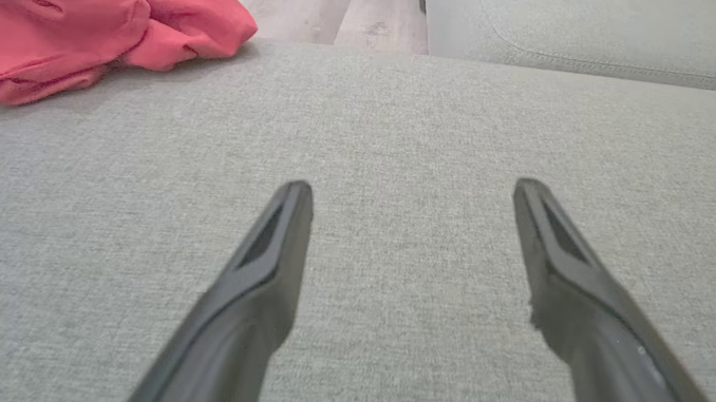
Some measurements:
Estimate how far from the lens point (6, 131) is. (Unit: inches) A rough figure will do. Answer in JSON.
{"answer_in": 11}

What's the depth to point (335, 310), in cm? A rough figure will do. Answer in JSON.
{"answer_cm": 20}

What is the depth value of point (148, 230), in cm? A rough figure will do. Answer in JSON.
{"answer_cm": 23}

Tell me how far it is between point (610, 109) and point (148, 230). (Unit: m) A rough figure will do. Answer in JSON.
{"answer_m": 0.31}

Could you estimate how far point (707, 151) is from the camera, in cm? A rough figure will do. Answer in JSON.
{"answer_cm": 30}

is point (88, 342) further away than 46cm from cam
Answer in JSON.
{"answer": false}

